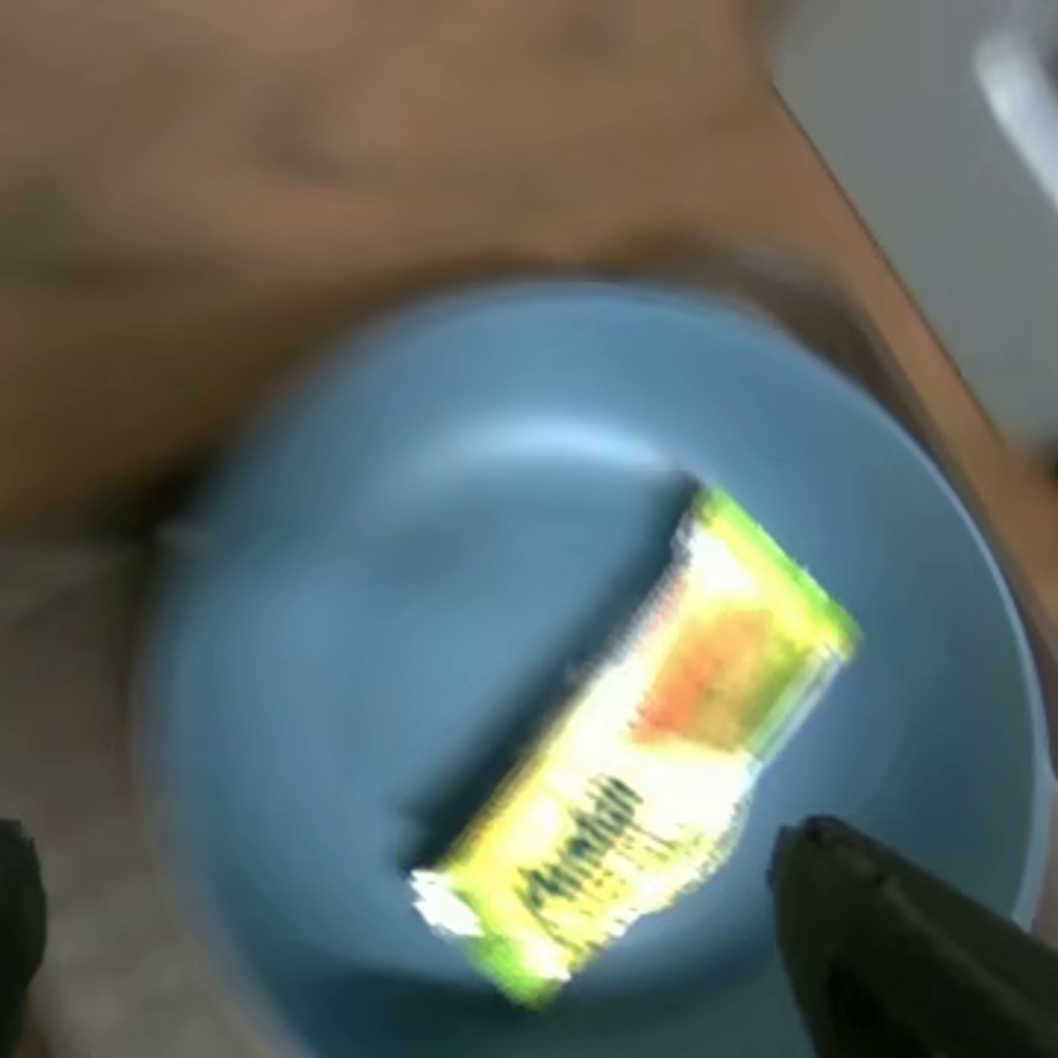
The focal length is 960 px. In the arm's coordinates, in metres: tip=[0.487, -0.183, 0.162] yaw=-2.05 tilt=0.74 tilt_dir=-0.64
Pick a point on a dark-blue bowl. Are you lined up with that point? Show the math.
Dark-blue bowl: pixel (433, 524)
Spot straight below the gripper: (313, 827)
Error right in the image ≈ 0.031 m
Error up in the image ≈ 0.081 m
Image right, in the arm's axes = (cos(yaw), sin(yaw)) = (cos(-2.05), sin(-2.05)) = (-0.461, -0.887)
Image up, in the arm's axes = (-sin(yaw), cos(yaw)) = (0.887, -0.461)
Move = error right · image right + error up · image up = 0.031 · (-0.461, -0.887) + 0.081 · (0.887, -0.461) = (0.058, -0.065) m
New position = tip + move = (0.487, -0.183) + (0.058, -0.065) = (0.545, -0.248) m
Distance to move = √(0.058² + (-0.065)²) = 0.087 m
Lined up (within 0.02 m)? 0.087 ≥ 0.02, so no
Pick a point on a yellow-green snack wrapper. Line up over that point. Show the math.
Yellow-green snack wrapper: pixel (609, 824)
Spot straight below the gripper: (313, 827)
Error right in the image ≈ 0.072 m
Error up in the image ≈ 0.001 m
Image right, in the arm's axes = (cos(yaw), sin(yaw)) = (cos(-2.05), sin(-2.05)) = (-0.461, -0.887)
Image up, in the arm's axes = (-sin(yaw), cos(yaw)) = (0.887, -0.461)
Move = error right · image right + error up · image up = 0.072 · (-0.461, -0.887) + 0.001 · (0.887, -0.461) = (-0.032, -0.064) m
New position = tip + move = (0.487, -0.183) + (-0.032, -0.064) = (0.455, -0.247) m
Distance to move = √((-0.032)² + (-0.064)²) = 0.072 m
Already lined up (within 0.02 m)? 0.072 ≥ 0.02, so no
